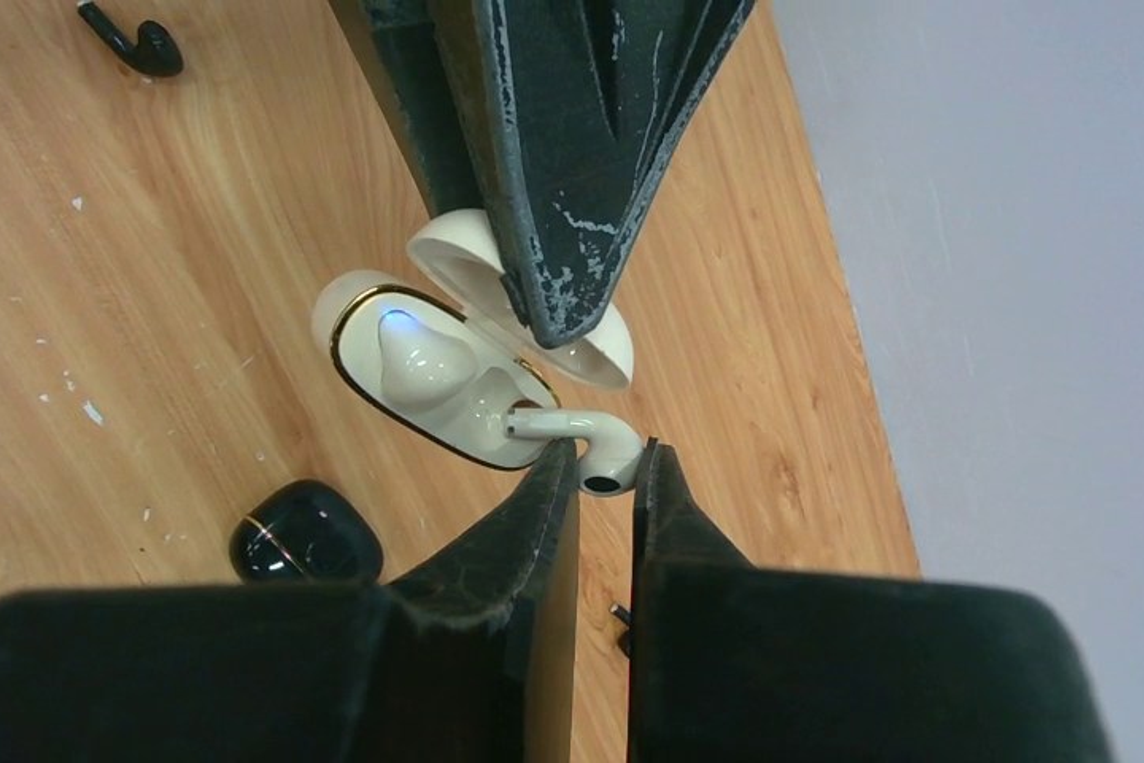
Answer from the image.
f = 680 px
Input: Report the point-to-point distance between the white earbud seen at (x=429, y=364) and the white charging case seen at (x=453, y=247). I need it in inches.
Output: 0.9
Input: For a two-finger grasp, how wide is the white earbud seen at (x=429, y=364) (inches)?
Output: 0.6
